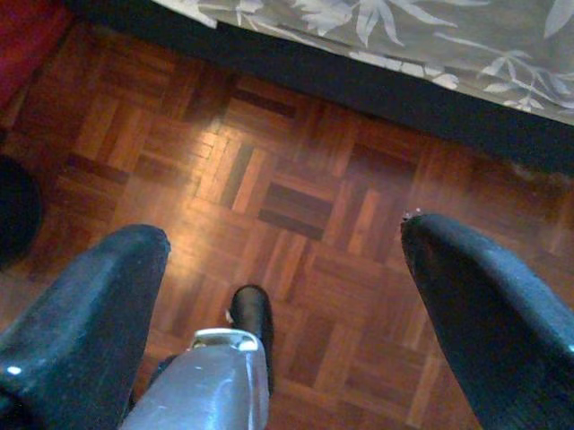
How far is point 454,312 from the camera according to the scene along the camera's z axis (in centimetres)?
7.9

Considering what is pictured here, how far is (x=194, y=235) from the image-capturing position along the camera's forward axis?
0.67 m

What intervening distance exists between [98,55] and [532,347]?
0.81 metres

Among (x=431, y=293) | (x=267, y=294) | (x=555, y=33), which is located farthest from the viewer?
(x=267, y=294)

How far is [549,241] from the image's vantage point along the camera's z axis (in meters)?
0.66

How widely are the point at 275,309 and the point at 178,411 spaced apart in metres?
0.50

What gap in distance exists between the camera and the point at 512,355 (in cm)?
6.3

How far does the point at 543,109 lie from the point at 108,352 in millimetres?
584

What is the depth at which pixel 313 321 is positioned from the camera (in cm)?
66.1

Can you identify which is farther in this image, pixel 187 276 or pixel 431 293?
pixel 187 276

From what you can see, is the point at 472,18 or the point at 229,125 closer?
the point at 472,18

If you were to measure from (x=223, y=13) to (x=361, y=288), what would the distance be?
1.638ft

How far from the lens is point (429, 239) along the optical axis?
0.09 metres

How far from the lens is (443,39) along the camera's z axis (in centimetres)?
42.1

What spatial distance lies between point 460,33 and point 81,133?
0.65 m

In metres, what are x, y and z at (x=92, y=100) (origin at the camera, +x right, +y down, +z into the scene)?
(-0.367, -0.211, 0.687)

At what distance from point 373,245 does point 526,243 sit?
283mm

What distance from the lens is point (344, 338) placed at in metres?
0.66

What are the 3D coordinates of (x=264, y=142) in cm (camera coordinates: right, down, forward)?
(-4.0, -12.8, 67.6)

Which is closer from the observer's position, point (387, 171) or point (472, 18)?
point (472, 18)

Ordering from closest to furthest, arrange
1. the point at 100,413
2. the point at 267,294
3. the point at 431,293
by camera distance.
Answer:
the point at 100,413 < the point at 431,293 < the point at 267,294

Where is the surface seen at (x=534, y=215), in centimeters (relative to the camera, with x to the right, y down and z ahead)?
(46.1, 0.8, 66.4)

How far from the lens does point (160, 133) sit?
2.240 ft
